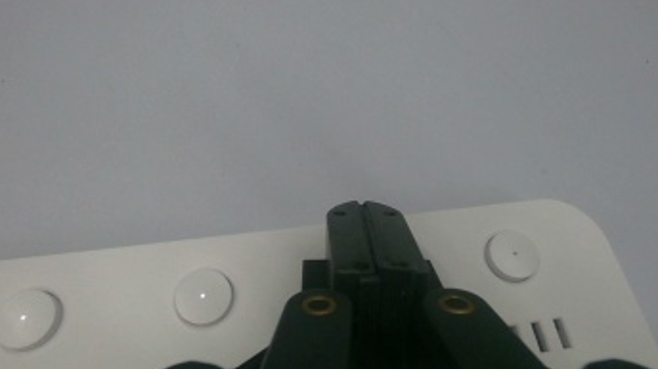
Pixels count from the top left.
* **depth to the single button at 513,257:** 11.0 cm
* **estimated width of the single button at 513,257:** 1.4 cm
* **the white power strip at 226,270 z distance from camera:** 10.7 cm
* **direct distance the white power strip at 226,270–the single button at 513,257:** 7.6 cm
